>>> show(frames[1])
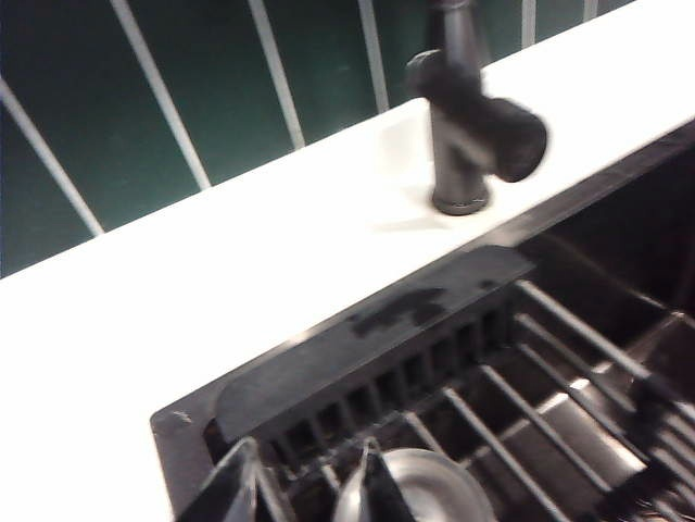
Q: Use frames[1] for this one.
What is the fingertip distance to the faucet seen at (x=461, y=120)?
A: 0.23 metres.
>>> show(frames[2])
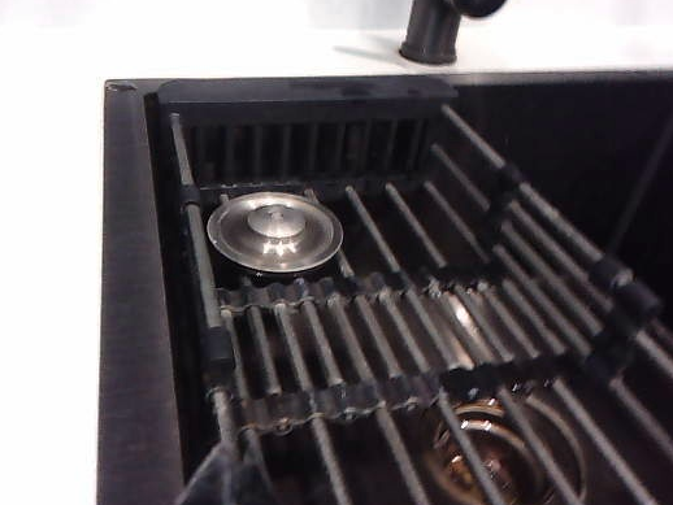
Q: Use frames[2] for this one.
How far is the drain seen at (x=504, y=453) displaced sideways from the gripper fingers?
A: My estimate is 0.17 metres to the right.
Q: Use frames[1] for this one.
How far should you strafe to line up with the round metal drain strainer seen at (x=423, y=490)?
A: My estimate is 0.05 metres to the right.
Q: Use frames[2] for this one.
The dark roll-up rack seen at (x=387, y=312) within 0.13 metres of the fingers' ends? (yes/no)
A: No
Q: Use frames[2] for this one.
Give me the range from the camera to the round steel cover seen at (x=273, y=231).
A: Estimated at 0.36 metres.
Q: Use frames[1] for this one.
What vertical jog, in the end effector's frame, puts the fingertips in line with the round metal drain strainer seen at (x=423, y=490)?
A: Approximately 0.17 metres down.
